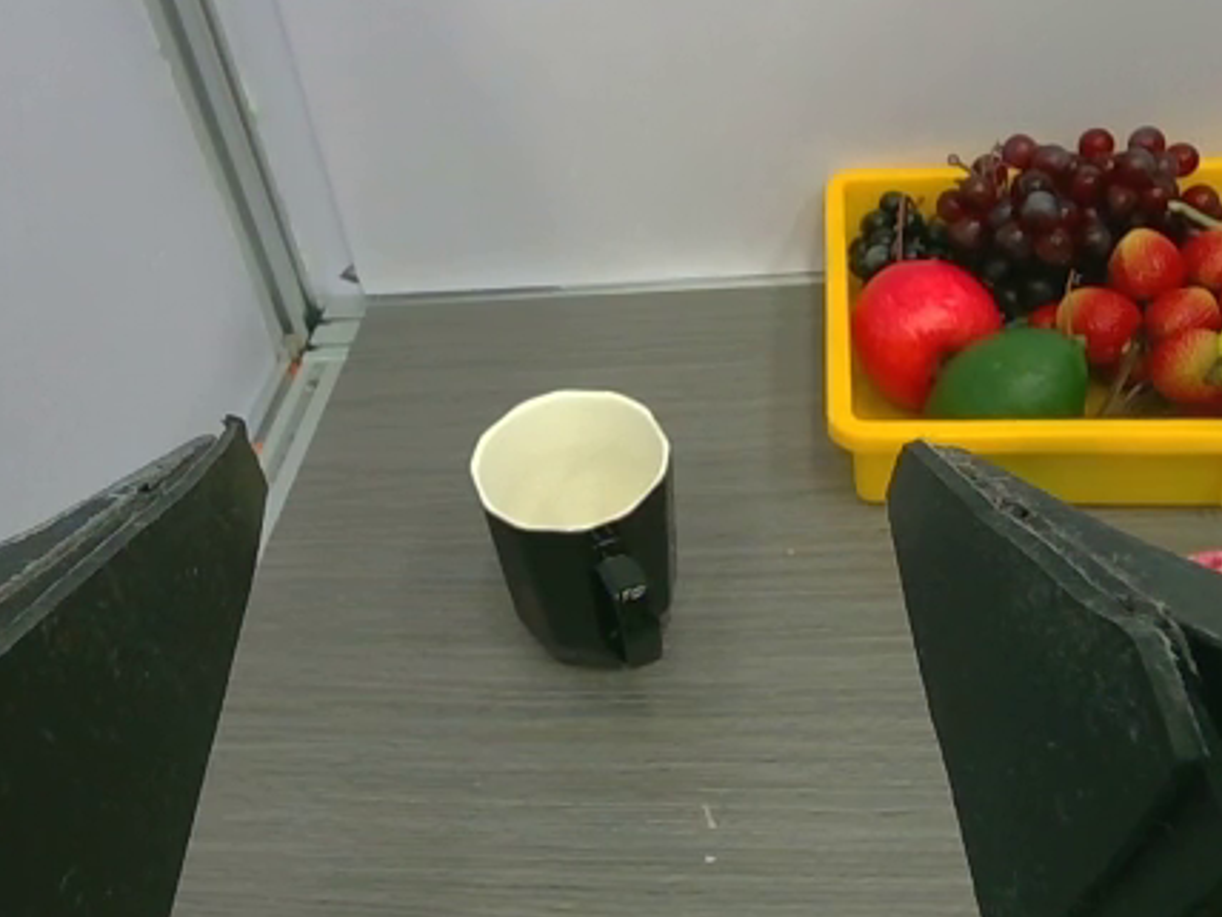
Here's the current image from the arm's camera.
Can I get the width of the black cup? A rough figure will do.
About 0.07 metres.
Need to know how long the black cup is before moving on. A rough figure will do.
About 0.12 metres.
What depth would a depth sensor at the camera report for the black cup? A rough figure will do.
About 0.51 metres.
